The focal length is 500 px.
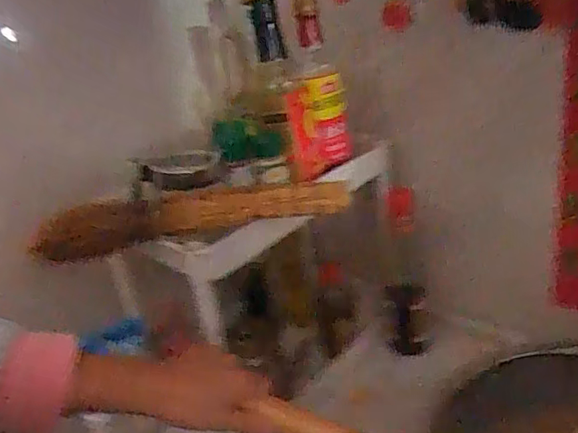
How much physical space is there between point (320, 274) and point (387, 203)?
15.2 centimetres

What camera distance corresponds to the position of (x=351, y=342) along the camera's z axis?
2.429 ft

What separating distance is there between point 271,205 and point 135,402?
0.208 meters

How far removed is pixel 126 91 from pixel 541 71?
549 mm

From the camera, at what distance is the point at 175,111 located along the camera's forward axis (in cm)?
71.6

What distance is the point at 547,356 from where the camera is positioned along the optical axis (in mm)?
514

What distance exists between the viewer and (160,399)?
1.407ft

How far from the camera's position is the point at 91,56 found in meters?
0.692

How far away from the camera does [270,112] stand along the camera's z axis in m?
0.605

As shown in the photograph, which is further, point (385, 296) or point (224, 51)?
point (385, 296)

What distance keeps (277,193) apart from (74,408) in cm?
24.5

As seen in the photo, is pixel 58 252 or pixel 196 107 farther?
pixel 196 107

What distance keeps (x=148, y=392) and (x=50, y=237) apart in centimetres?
19.1

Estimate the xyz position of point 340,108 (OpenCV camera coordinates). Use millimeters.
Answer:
(65, -135, 615)

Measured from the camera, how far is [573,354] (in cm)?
51.6

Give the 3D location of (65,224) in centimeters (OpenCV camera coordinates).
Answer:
(-21.7, 0.7, 50.5)

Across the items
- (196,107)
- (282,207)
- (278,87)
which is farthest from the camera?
(196,107)

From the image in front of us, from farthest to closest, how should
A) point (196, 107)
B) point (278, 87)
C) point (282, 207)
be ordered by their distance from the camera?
1. point (196, 107)
2. point (278, 87)
3. point (282, 207)

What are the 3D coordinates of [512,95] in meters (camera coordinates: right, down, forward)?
(0.291, -0.157, 0.628)

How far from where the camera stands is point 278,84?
609 mm

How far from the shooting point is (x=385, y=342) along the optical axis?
73.3 centimetres

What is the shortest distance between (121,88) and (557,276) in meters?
0.637

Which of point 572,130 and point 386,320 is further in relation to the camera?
point 386,320
